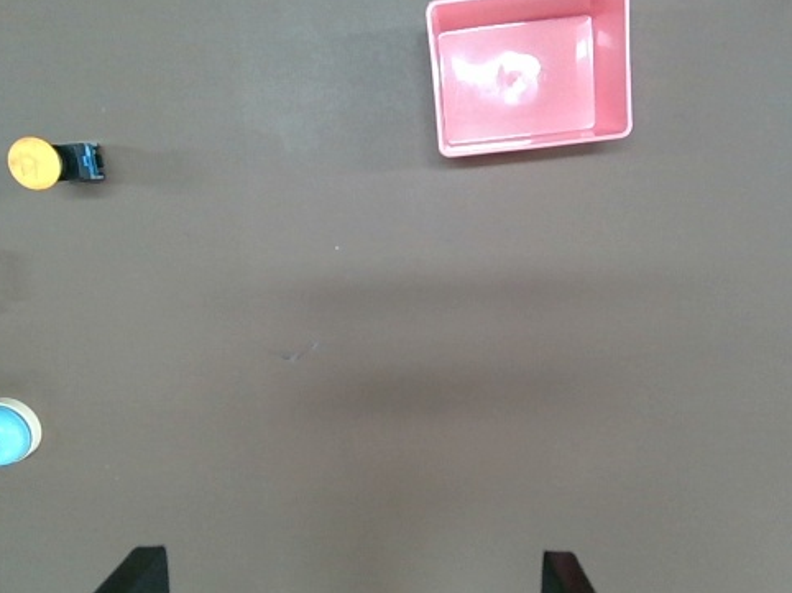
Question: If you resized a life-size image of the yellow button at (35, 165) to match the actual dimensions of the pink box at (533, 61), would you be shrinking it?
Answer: No

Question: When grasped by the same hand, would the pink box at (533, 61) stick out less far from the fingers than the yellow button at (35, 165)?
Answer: No

